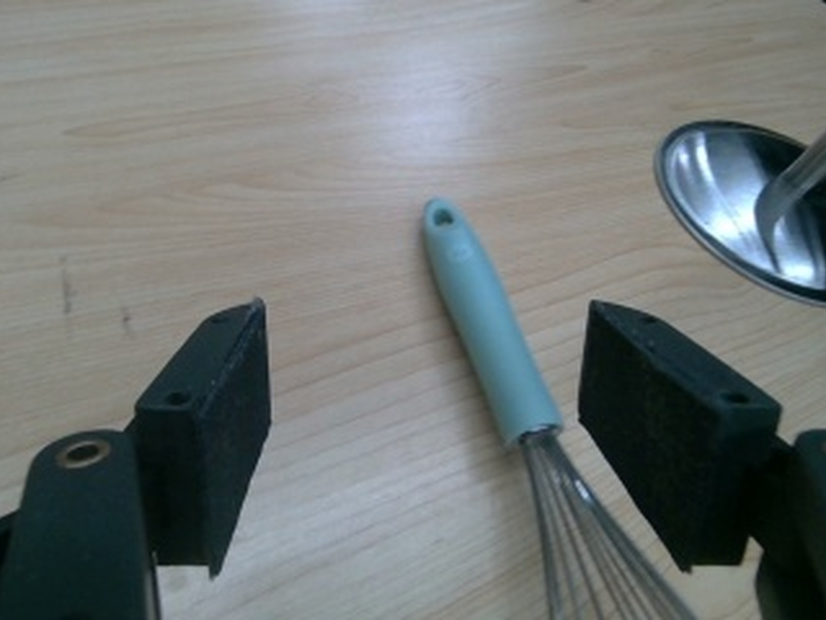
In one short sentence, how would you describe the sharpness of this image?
The image is somewhat soft and lacks fine detail.
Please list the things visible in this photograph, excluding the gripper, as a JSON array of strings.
["whisk with a light teal handle", "shiny round metal object with a rod", "light wood-grain surface"]
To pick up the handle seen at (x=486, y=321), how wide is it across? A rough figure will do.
24 millimeters
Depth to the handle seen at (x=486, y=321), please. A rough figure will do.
219 millimeters
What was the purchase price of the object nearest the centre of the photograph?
Cannot be determined.
